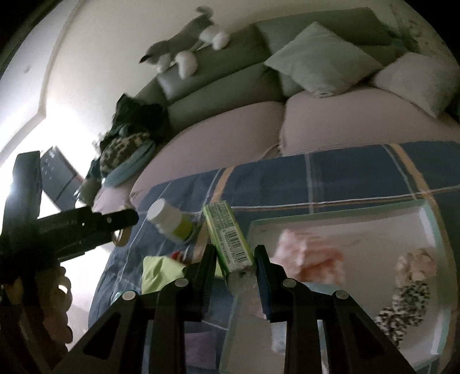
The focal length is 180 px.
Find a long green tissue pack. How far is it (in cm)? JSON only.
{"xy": [237, 263], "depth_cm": 10.6}
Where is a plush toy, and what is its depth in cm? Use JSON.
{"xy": [187, 65], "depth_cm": 80.5}
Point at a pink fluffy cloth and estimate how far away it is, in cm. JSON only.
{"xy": [307, 257], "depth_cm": 17.8}
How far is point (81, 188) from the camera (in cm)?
118.7
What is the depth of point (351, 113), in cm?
39.8
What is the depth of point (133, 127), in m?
0.958
